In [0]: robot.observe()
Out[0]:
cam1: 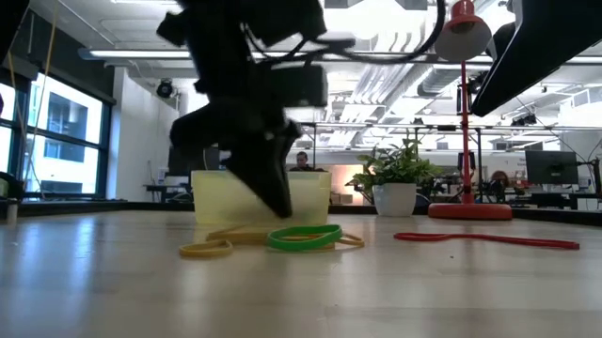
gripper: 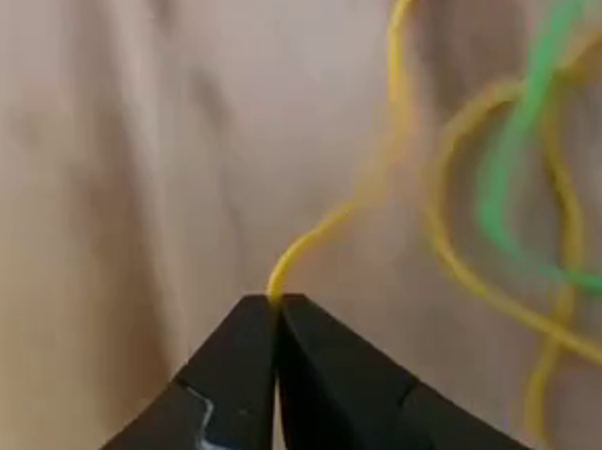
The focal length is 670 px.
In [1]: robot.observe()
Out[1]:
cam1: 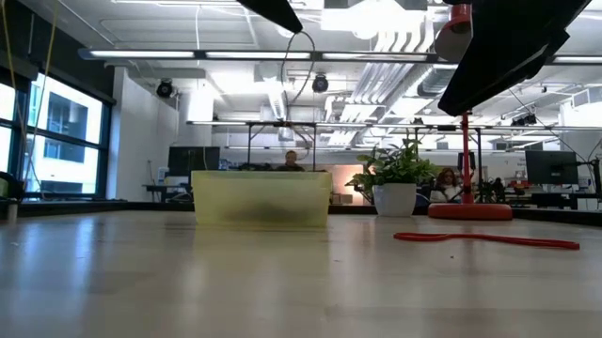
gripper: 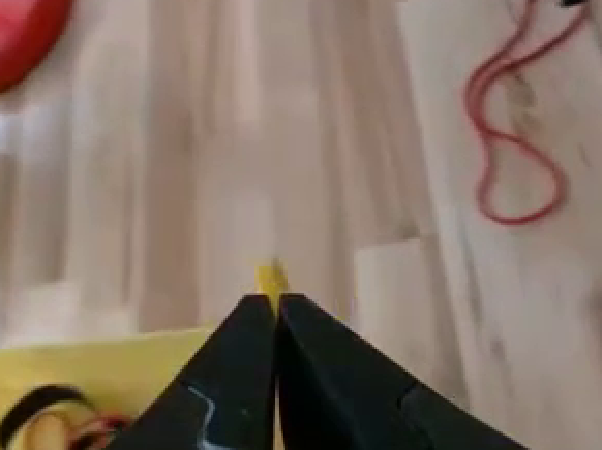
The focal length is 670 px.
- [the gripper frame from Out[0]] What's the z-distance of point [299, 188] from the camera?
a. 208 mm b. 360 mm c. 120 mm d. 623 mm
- c
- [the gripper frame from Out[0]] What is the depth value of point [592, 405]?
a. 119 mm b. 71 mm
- a
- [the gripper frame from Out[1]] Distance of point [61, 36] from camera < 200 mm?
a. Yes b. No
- b
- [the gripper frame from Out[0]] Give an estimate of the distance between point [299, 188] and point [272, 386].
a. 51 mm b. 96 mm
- a
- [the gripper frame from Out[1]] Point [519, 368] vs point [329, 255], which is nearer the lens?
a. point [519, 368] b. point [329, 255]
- a
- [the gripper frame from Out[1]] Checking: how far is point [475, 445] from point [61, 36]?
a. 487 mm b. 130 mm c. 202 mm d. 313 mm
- a
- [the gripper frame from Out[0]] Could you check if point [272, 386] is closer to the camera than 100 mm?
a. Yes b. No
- a
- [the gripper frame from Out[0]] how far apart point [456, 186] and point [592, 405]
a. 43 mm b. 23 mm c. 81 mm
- a
